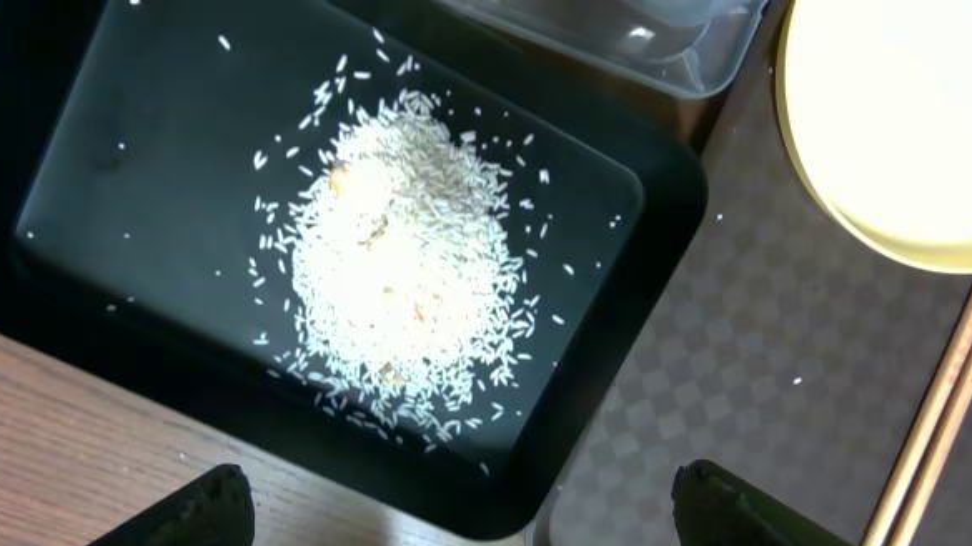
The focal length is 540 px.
> From the wrist camera view, how far is the yellow plate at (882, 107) from the fingertips, in centimeters?
Close to 27.9 centimetres.
